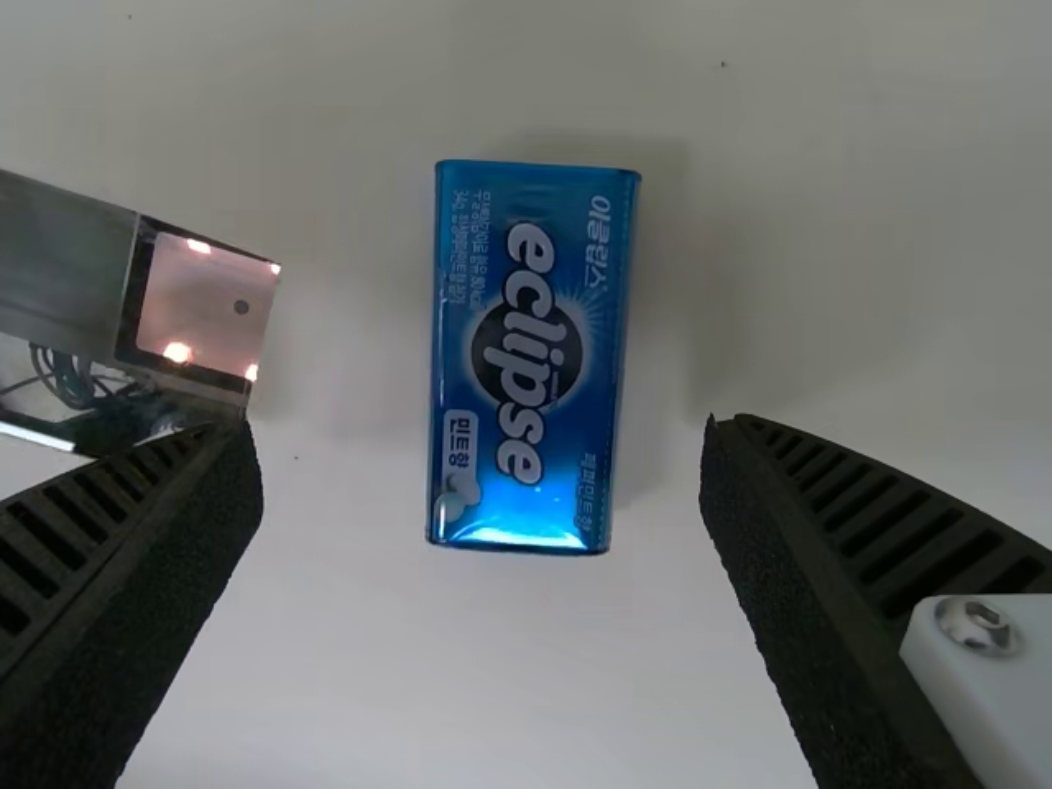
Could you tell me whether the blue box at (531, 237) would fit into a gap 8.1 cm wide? Yep
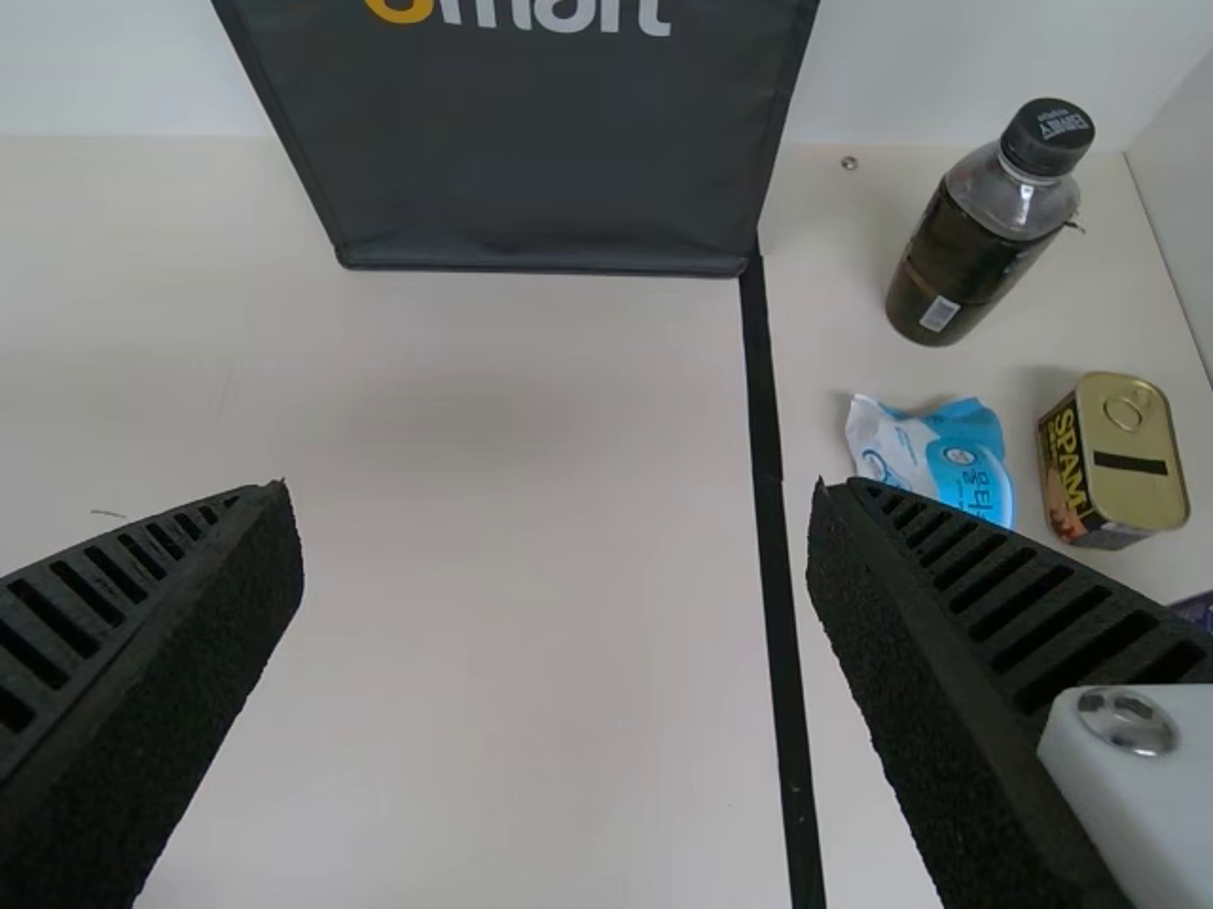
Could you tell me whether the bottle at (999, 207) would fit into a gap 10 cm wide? Yep
